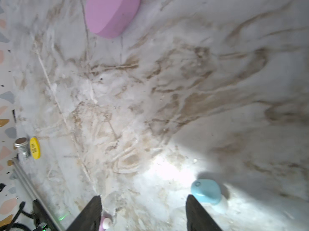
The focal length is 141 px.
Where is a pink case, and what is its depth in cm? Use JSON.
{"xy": [111, 16], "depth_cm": 12.2}
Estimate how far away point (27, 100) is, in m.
0.340
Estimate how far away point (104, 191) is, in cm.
20.1
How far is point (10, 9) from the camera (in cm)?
33.2
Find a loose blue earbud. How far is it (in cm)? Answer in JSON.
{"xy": [205, 190], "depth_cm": 10.9}
